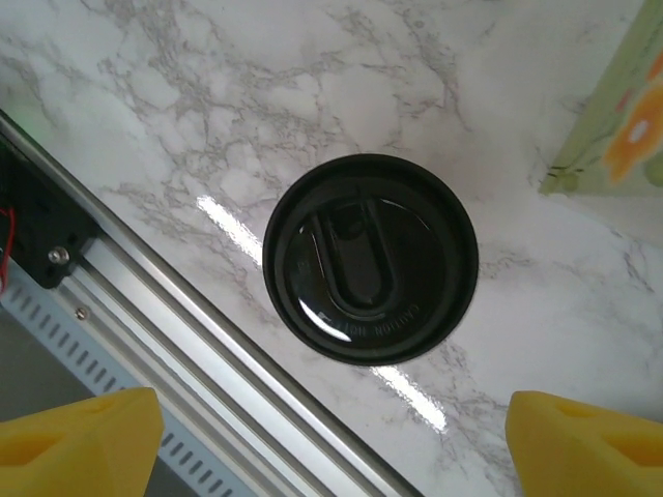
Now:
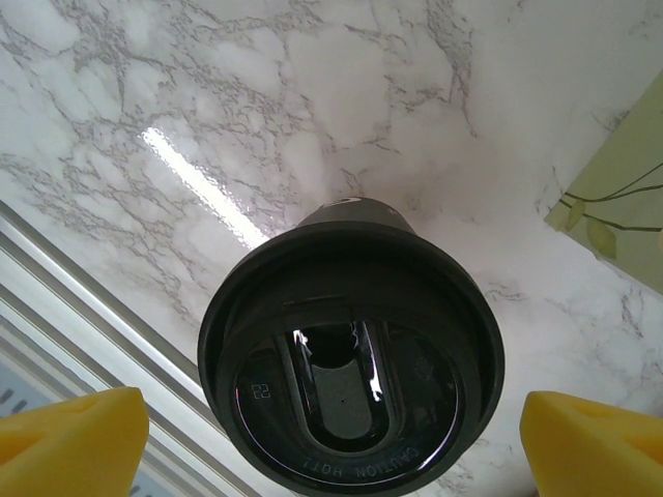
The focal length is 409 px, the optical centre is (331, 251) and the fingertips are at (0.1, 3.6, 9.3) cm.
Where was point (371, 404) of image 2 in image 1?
[379, 267]
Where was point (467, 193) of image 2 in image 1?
[469, 176]
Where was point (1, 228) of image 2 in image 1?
[119, 242]
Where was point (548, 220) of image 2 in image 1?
[541, 190]
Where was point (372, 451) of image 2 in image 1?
[384, 308]
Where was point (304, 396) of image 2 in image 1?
[332, 263]
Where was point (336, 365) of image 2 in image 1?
[352, 238]
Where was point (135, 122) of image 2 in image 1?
[215, 150]
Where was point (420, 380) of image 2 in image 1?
[410, 247]
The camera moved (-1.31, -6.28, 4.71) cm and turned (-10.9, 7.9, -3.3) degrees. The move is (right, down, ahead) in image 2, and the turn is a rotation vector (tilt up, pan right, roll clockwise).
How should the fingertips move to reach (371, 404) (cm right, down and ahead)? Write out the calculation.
In image 1: (379, 267)
Lens distortion: small
Without the rotation = (379, 267) rotated by (10.9, -7.9, 3.3) degrees = (324, 190)
Parallax in y = 190 − 404 = -214 px
Pixels from centre = 190 − 251 = -61 px
Depth = (focal length × move down − pixels from centre × move ahead) ÷ parallax = (409 × (-6.28) − (-61) × 4.71) ÷ (-214) = (-2568.52 − (-287.31)) ÷ (-214) = -2281.21 ÷ (-214) = 10.7 cm
Right of the camera = (x − centre x) × depth ÷ focal length = (371 − 331) × 10.7 ÷ 409 = 1.0 cm
Down from the camera = (y − centre y) × depth ÷ focal length = (404 − 251) × 10.7 ÷ 409 = 4.0 cm
From the fingertips = (right, down, depth) − fingertips = (1.0, 4.0, 10.7) − (0.1, 3.6, 9.3) = (0.9, 0.4, 1.4) cm
Between the fingers? maybe
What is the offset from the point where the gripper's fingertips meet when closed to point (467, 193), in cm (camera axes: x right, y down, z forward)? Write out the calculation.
In image 1: (469, 176)
Lens distortion: small
Without the rotation = (469, 176) rotated by (10.9, -7.9, 3.3) degrees = (420, 103)
Parallax in y = 103 − 193 = -90 px
Pixels from centre = 103 − 251 = -148 px
Depth = (focal length × move down − pixels from centre × move ahead) ÷ parallax = (409 × (-6.28) − (-148) × 4.71) ÷ (-90) = (-2568.52 − (-697.08)) ÷ (-90) = -1871.44 ÷ (-90) = 20.8 cm
Right of the camera = (x − centre x) × depth ÷ focal length = (467 − 331) × 20.8 ÷ 409 = 6.9 cm
Down from the camera = (y − centre y) × depth ÷ focal length = (193 − 251) × 20.8 ÷ 409 = -2.9 cm
From the fingertips = (right, down, depth) − fingertips = (6.9, -2.9, 20.8) − (0.1, 3.6, 9.3) = (6.8, -6.5, 11.5) cm
Between the fingers? no
